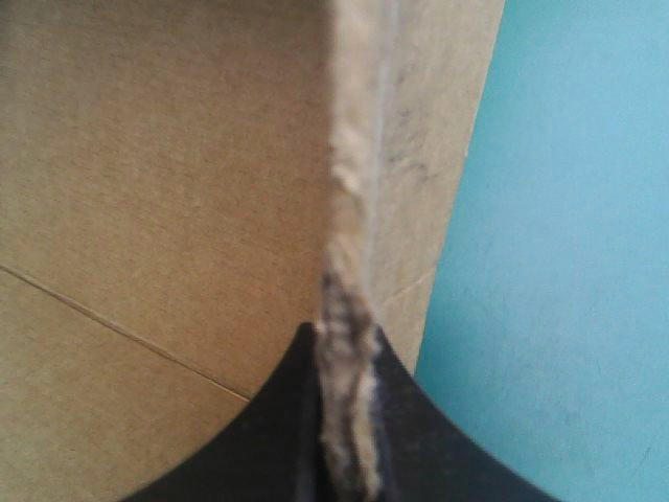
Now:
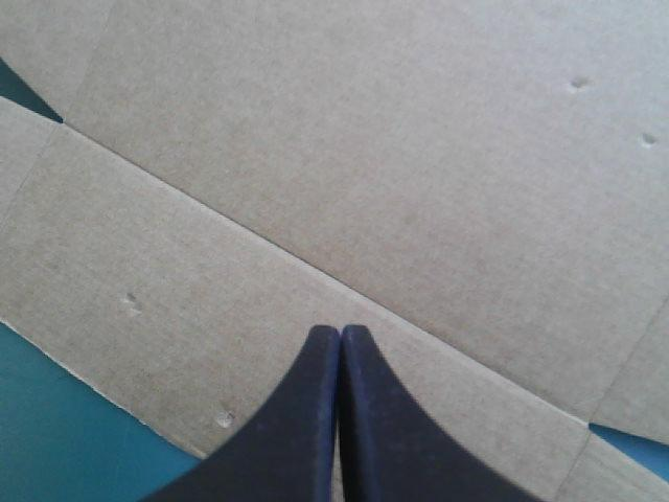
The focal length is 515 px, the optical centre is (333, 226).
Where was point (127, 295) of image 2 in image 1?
out of view
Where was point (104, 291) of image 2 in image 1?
out of view
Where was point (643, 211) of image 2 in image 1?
out of view
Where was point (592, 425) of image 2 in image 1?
out of view
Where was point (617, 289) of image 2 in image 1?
out of view
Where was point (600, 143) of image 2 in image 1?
out of view
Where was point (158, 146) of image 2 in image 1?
out of view
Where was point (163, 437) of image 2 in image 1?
out of view
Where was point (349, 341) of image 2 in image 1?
on the gripper
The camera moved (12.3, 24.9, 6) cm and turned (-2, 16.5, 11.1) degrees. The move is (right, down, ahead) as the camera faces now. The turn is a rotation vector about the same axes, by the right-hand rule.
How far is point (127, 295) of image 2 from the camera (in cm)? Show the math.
Same point in image 1: out of view, so can't triangulate
Depth ≈ 25.7 cm
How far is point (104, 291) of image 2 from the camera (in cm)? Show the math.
Same point in image 1: out of view, so can't triangulate
Depth ≈ 26.0 cm
